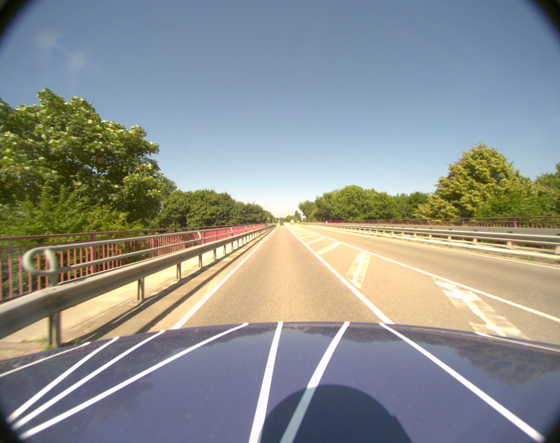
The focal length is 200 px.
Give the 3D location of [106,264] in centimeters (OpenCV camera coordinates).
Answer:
(-473, 110, 532)

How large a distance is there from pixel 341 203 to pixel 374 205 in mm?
12115

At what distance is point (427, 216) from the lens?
16.6 meters

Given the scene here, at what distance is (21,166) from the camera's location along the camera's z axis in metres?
5.38

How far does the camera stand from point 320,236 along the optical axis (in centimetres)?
1951

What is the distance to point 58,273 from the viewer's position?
4.62 metres

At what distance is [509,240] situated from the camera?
24.0 feet

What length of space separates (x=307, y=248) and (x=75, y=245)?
9.76 meters

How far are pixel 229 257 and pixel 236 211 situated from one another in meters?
42.7

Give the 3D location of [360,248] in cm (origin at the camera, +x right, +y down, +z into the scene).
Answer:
(443, 140, 1093)

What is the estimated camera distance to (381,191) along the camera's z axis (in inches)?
2611

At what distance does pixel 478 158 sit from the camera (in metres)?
14.5

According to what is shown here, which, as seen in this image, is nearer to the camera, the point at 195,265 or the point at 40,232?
the point at 40,232

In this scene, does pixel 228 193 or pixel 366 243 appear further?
pixel 228 193

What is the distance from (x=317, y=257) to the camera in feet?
29.6

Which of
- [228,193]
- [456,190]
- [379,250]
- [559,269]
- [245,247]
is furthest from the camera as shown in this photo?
[228,193]

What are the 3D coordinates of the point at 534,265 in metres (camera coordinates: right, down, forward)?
(7.86, 1.31, 6.11)

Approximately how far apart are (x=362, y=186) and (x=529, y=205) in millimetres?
54150

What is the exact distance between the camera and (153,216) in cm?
1066

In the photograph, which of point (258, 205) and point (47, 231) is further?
point (258, 205)

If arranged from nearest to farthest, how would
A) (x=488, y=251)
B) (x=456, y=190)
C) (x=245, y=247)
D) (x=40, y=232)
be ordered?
1. (x=40, y=232)
2. (x=488, y=251)
3. (x=245, y=247)
4. (x=456, y=190)

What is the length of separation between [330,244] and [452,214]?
9.34 meters

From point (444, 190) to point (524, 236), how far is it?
8.66 metres
